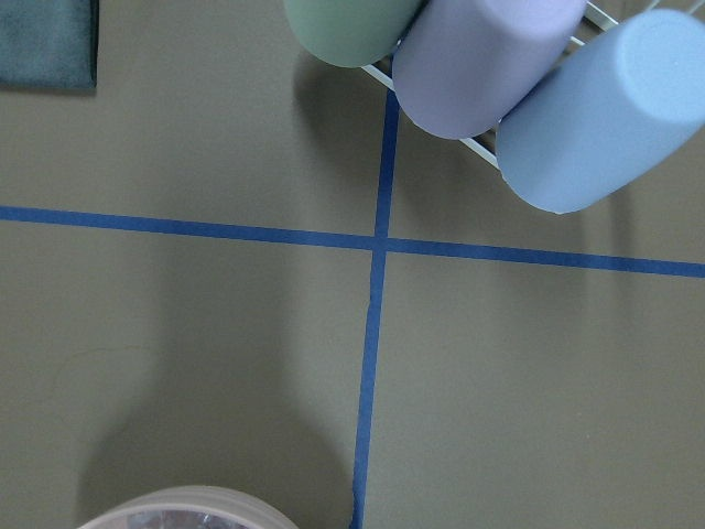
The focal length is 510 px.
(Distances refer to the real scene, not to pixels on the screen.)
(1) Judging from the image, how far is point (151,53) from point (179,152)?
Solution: 2.9 in
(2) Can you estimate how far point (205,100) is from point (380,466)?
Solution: 11.6 in
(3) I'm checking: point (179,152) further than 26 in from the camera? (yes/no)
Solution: no
